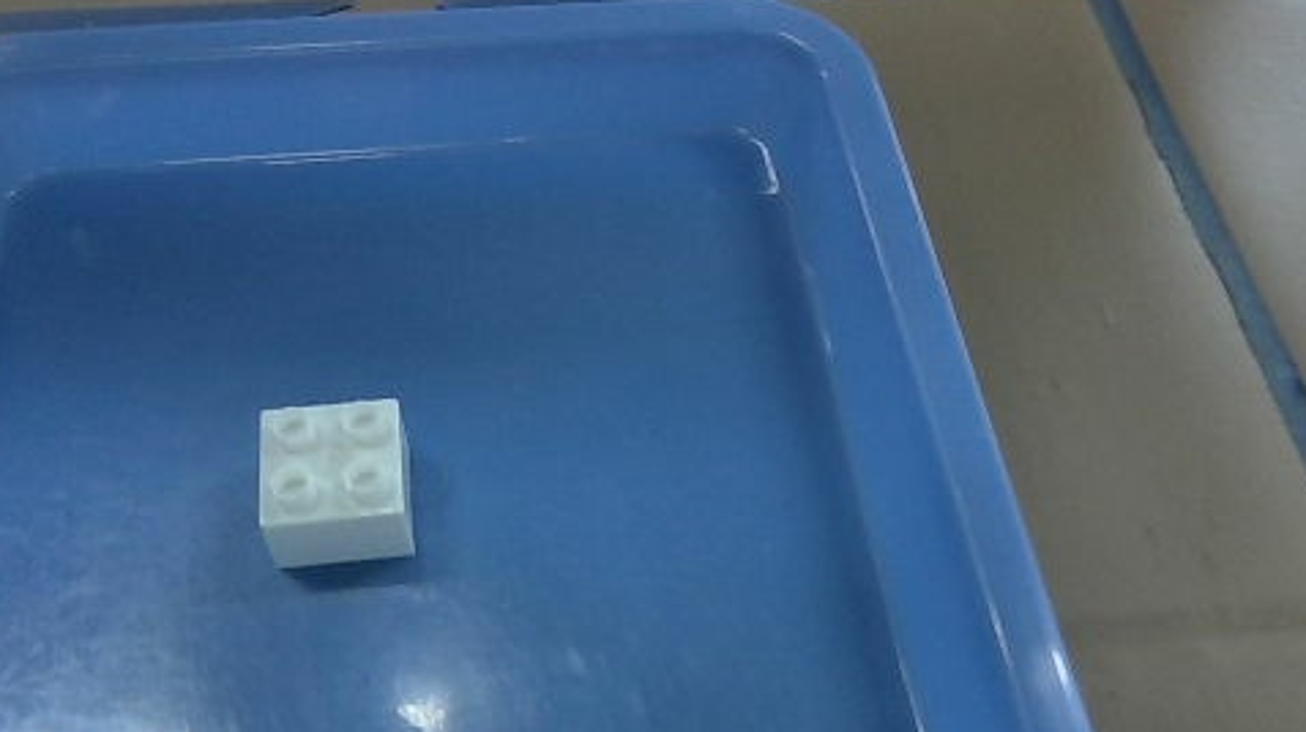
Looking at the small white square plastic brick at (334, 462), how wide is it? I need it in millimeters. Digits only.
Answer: 33
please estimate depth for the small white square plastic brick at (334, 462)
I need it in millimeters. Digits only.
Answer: 289
